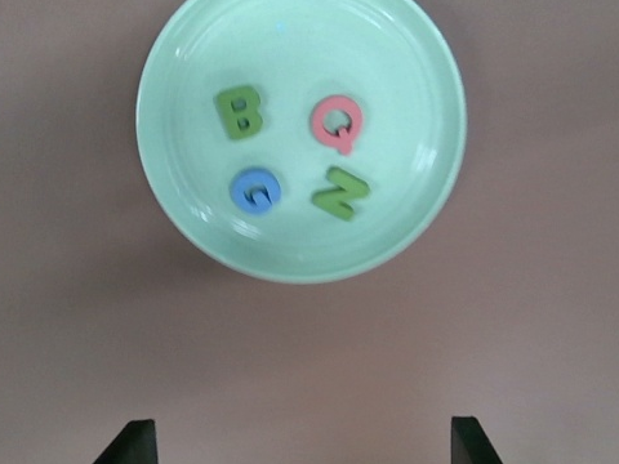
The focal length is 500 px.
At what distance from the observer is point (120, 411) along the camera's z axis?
42.6 cm

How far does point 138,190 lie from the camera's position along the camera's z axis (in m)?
0.341

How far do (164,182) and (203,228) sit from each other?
39mm

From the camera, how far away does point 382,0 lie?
0.922 feet

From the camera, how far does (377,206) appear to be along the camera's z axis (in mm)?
346

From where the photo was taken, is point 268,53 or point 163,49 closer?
point 163,49

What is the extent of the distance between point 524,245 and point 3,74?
1.200 ft

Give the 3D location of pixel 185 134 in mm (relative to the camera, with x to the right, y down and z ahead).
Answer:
(-77, -61, 318)

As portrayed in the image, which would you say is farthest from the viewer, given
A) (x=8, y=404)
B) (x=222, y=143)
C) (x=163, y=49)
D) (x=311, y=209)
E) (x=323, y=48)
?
(x=8, y=404)

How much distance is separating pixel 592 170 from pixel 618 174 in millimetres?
21

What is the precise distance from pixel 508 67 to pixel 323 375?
275 mm

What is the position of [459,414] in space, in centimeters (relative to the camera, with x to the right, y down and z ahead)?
(13.8, 16.7, 44.5)

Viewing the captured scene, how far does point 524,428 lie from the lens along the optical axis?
0.459 m

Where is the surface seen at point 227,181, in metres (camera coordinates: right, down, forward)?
(-0.054, -0.034, 0.335)

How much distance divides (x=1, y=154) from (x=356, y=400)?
12.82 inches

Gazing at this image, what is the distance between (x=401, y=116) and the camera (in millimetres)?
322

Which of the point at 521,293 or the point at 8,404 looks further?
the point at 8,404

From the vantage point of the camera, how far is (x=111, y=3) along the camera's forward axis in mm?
291

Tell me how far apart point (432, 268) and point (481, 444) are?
0.259 metres

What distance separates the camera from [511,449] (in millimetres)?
471

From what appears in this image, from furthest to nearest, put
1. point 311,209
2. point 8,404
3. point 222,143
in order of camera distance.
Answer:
point 8,404, point 311,209, point 222,143

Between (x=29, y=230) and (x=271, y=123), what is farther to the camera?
(x=29, y=230)

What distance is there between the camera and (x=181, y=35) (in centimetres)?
28.3
